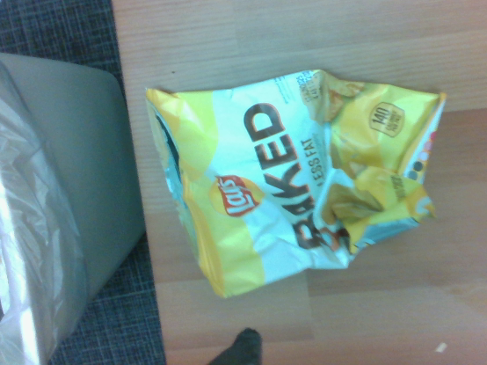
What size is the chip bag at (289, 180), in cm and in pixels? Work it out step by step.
Actual size ≈ 14.1 cm
Edges: (172, 194), (425, 165)
Size in pixels = sqrt((425 - 172)^2 + (194 - 165)^2) = 255 px
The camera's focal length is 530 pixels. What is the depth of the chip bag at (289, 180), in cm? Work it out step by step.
Depth = focal length * actual size / size in pixels = 530 * 14.1 / 255 = 29.3 cm
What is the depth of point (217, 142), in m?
0.292
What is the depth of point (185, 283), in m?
0.322
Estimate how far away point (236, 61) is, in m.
0.304
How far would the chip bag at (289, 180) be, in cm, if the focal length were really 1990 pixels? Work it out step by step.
Depth = focal length * actual size / size in pixels = 1990 * 14.1 / 255 = 110.0 cm
